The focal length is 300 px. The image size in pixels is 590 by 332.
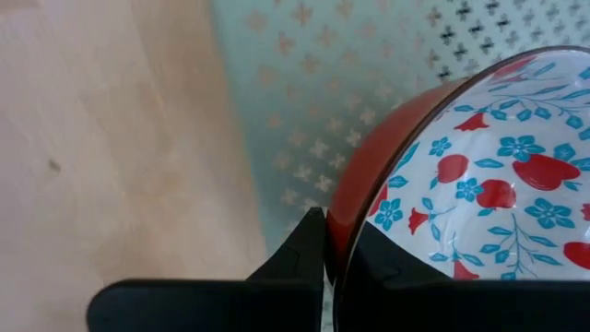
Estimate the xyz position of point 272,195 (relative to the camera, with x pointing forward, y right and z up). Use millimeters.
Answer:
(282, -23, -27)

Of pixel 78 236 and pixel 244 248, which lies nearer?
pixel 78 236

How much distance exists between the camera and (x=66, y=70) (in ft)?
0.607

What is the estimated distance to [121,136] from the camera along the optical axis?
0.695 ft

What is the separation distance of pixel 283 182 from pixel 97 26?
179 mm

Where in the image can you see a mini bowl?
[479,184]

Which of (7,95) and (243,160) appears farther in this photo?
(243,160)

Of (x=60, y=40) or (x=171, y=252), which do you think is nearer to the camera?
(x=60, y=40)

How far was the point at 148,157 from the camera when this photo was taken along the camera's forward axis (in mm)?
225

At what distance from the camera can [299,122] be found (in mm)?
263

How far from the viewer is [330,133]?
0.919 ft

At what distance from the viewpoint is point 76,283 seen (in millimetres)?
240

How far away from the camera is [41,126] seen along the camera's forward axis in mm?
191

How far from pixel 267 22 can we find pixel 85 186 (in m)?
0.180

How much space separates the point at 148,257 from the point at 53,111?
0.135 meters

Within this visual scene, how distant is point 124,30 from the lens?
0.189 metres

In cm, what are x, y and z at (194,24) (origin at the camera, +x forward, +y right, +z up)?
(20.3, -7.0, 9.8)

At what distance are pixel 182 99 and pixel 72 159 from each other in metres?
0.085
